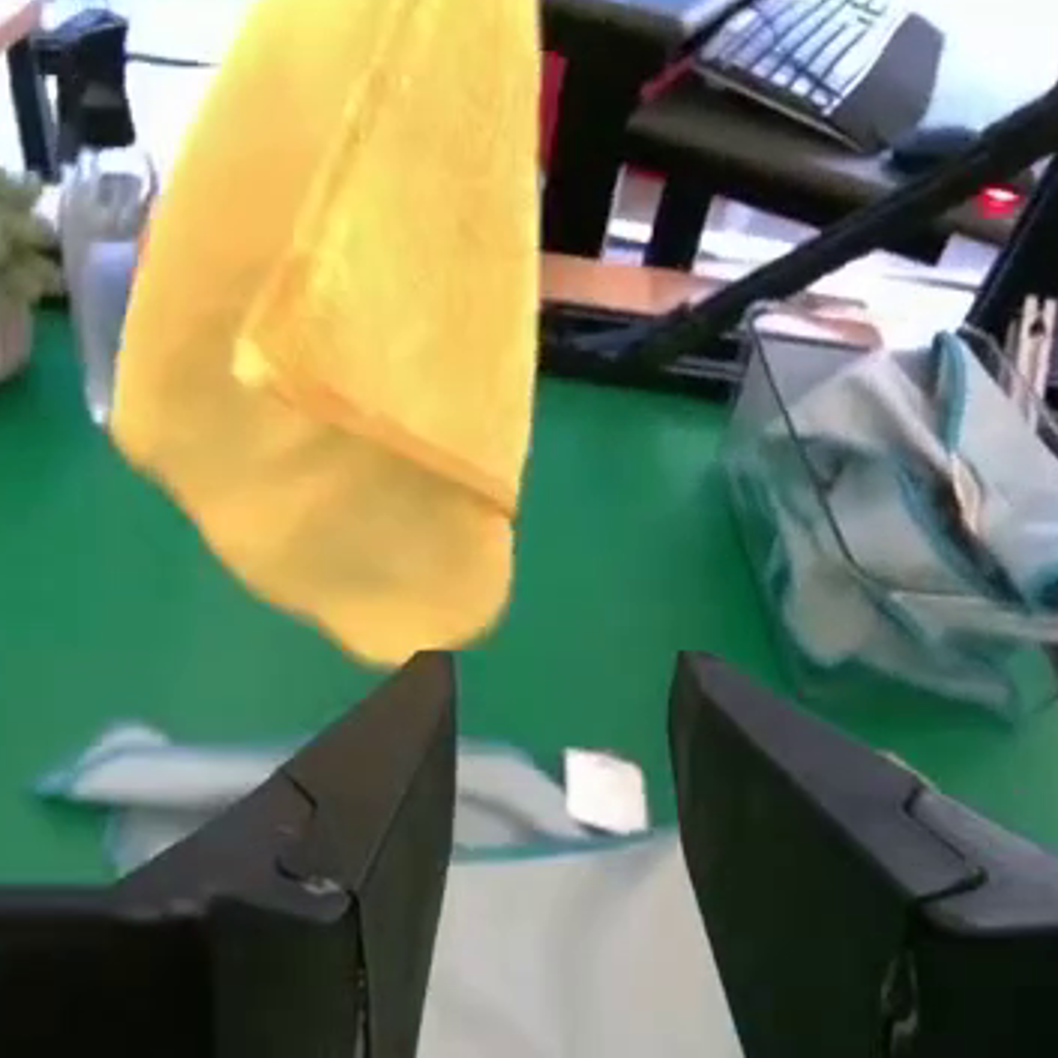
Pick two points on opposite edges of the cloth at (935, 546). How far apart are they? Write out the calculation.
Physical size ≈ 17.6 cm
Edges: (782, 398), (1036, 644)
Size in the image = √((1036 − 782)² + (644 − 398)²) = 354 px
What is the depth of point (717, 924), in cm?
8.7
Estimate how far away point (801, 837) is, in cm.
6.9
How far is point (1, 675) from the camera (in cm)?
44.8
